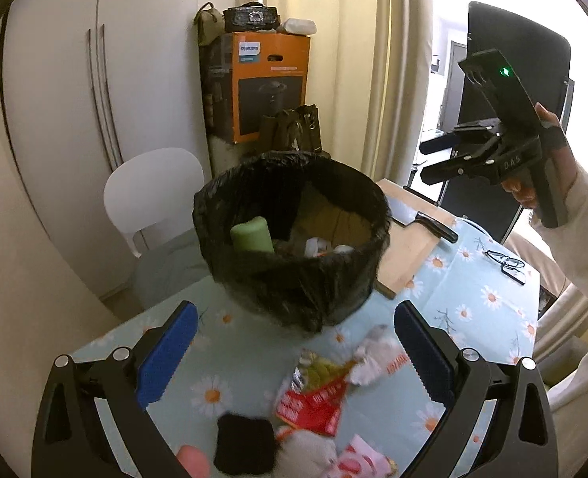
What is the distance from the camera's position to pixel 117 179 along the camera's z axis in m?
0.683

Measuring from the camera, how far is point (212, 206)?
0.320 meters

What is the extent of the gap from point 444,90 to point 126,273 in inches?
142.96

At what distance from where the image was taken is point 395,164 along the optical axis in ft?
3.063

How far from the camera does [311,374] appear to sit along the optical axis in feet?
0.933

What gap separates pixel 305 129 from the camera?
996mm

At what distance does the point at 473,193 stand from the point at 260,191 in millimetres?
1106

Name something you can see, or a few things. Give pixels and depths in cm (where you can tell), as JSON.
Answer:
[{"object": "wooden cutting board", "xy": [410, 242], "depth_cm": 48.6}, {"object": "red snack wrapper", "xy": [315, 402], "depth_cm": 25.6}, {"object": "bench", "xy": [473, 301], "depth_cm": 37.9}, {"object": "black pouch", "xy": [244, 445]}, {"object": "pink packet", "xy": [355, 466]}, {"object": "green-capped bottle", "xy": [251, 235], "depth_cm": 38.7}]

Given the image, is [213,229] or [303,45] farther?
[303,45]

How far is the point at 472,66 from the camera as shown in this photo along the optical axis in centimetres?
14.8

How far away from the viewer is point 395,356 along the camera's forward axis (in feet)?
0.827

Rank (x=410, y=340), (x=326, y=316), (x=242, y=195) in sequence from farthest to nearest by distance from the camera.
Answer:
(x=242, y=195), (x=326, y=316), (x=410, y=340)

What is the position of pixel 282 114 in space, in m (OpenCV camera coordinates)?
(-0.047, -0.505, 0.900)

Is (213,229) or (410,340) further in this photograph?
(213,229)

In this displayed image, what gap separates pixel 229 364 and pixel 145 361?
280 millimetres

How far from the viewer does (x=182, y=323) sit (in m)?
0.094

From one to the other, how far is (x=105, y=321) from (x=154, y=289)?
12.38 inches

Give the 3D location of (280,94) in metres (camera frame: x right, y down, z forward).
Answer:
(-0.063, -0.689, 1.020)
